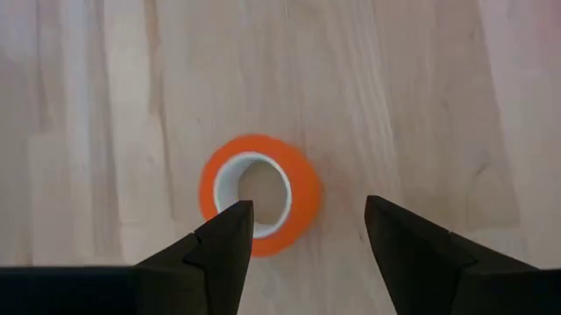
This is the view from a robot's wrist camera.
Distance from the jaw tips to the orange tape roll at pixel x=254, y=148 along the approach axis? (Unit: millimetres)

45 millimetres

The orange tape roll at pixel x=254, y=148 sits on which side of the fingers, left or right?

left

